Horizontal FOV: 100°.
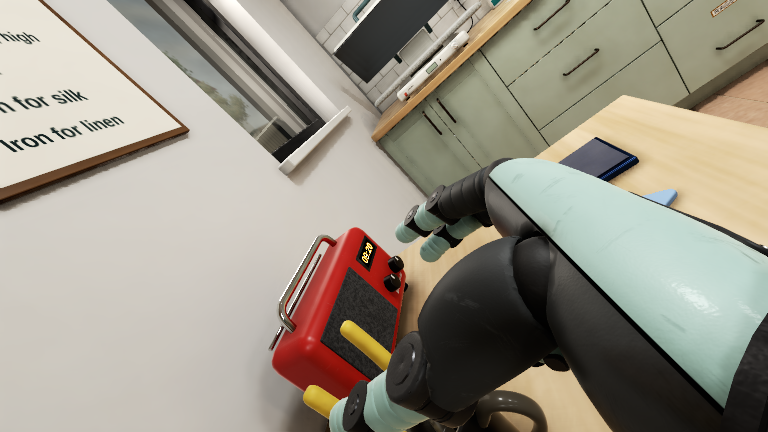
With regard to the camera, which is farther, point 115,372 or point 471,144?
point 471,144

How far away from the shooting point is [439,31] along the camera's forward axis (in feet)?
6.164

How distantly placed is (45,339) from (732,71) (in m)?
2.263

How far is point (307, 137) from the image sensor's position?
4.104 ft

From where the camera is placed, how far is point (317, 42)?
196.5 centimetres

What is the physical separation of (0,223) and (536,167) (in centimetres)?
50.8

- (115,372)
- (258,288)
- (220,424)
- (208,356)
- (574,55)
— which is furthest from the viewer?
(574,55)

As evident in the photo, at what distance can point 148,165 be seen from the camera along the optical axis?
1.702ft

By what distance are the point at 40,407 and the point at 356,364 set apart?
0.289m

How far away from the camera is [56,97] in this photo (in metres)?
0.457

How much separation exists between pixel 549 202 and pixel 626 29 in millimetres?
1711

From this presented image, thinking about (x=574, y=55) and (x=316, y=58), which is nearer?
(x=574, y=55)

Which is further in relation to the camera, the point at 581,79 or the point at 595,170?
the point at 581,79

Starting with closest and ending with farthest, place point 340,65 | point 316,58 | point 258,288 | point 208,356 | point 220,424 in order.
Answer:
1. point 220,424
2. point 208,356
3. point 258,288
4. point 316,58
5. point 340,65

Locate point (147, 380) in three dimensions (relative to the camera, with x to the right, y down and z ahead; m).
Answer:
(-0.258, 0.180, 0.353)

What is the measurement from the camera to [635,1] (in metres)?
1.255

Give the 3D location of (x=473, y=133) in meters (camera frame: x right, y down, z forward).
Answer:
(0.429, -0.395, 1.545)

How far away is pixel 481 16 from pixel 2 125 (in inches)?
80.09

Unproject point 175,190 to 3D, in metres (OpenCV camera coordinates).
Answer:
(-0.342, -0.042, 0.530)

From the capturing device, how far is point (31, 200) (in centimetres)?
37.0

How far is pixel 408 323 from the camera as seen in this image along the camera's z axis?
0.514m

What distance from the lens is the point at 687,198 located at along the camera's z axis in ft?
1.070

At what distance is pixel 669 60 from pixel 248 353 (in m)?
1.833
